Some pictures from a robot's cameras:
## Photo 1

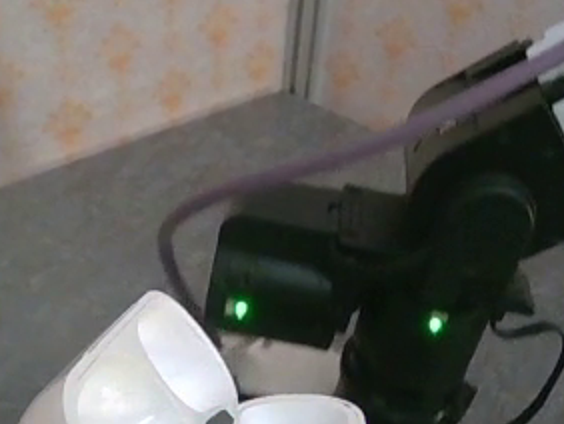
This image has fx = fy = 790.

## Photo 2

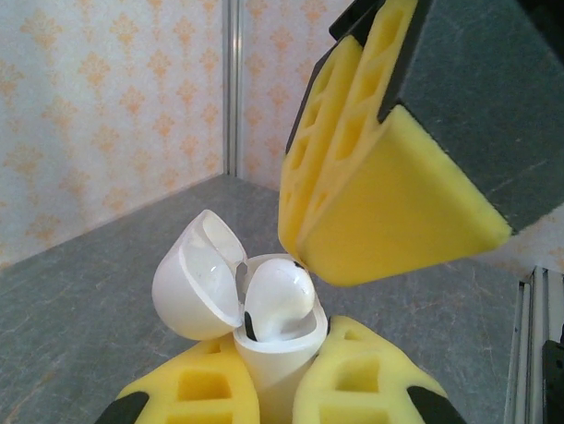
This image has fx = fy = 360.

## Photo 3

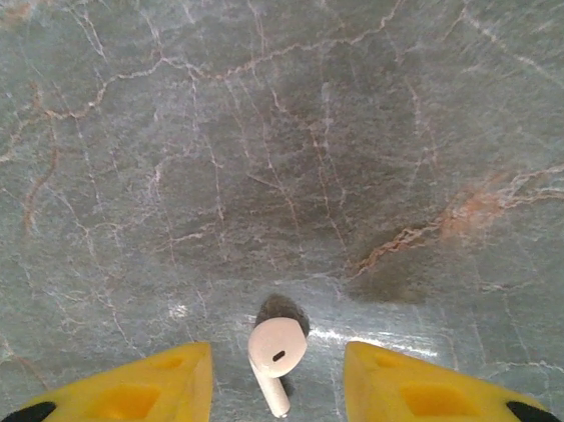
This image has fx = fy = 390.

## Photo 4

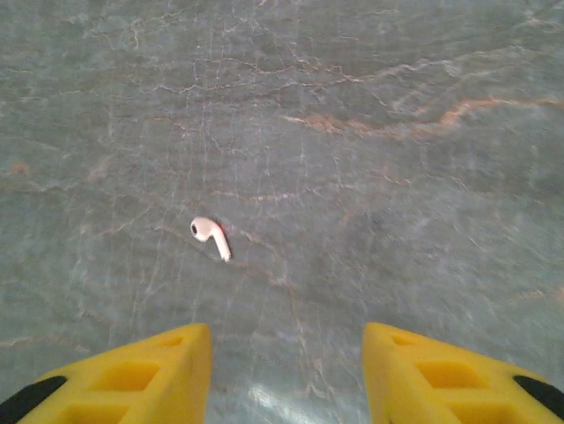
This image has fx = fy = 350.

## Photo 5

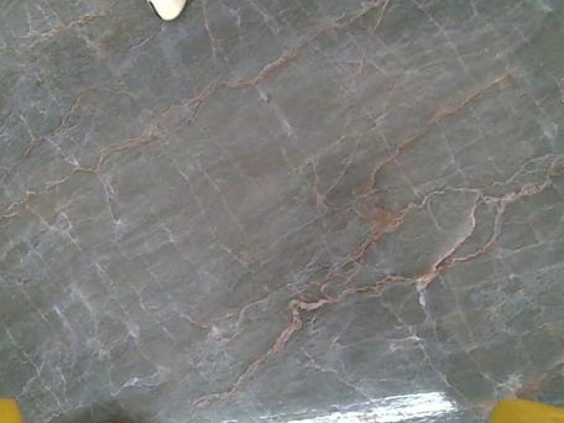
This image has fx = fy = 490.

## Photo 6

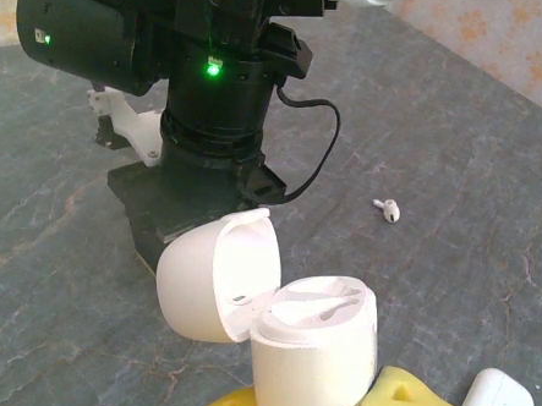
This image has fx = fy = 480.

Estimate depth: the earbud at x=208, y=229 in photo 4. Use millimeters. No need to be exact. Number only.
222
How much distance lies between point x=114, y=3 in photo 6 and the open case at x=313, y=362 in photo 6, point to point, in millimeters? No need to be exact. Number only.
220
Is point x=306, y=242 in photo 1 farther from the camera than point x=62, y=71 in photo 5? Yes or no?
yes
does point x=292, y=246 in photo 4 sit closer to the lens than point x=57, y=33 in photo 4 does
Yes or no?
yes
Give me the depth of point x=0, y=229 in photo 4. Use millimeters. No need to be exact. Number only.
271
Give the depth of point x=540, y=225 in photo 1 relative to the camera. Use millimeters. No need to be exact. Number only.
295
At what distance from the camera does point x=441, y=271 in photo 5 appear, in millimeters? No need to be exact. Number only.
180
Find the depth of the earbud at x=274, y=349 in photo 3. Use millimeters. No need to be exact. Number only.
105
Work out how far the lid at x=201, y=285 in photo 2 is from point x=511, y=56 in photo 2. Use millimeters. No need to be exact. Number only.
72
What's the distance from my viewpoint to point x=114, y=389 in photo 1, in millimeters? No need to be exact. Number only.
81
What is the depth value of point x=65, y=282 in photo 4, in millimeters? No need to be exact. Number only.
253
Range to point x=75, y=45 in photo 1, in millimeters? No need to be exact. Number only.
793
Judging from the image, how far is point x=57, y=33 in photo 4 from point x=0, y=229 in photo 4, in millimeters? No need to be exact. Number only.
161
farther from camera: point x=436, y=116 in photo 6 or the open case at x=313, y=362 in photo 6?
point x=436, y=116 in photo 6
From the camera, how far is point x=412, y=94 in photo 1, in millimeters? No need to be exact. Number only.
965
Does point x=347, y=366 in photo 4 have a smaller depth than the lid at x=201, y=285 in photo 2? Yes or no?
no
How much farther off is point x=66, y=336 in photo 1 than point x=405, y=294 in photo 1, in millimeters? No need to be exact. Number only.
262
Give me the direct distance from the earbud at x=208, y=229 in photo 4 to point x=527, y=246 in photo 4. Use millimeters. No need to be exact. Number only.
185
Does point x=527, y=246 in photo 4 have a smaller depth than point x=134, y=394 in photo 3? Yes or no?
no
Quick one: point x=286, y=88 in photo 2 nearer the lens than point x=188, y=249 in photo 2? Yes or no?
no
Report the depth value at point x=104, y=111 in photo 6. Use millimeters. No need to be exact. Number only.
343
